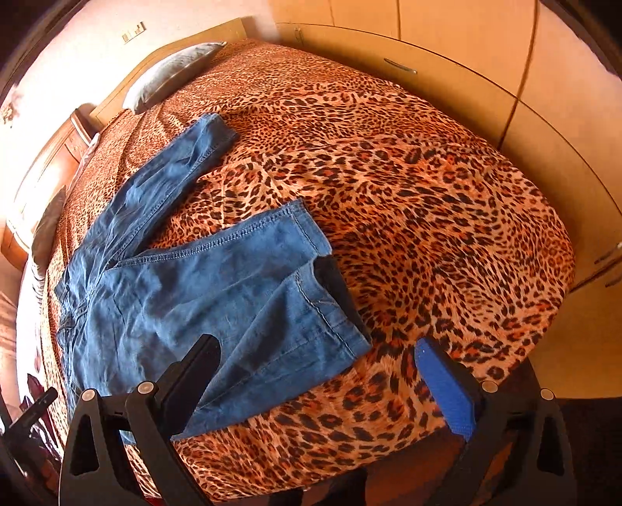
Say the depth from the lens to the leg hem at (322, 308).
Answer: Estimated at 7.3 inches.
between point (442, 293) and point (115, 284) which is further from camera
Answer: point (115, 284)
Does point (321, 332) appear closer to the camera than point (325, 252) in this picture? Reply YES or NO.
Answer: YES
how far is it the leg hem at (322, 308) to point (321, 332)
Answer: 0.8 inches
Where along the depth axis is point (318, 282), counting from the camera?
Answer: That's 7.1 inches.
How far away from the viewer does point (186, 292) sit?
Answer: Looks like 10.2 inches.
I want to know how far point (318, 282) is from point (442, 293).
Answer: Roughly 5.1 inches.
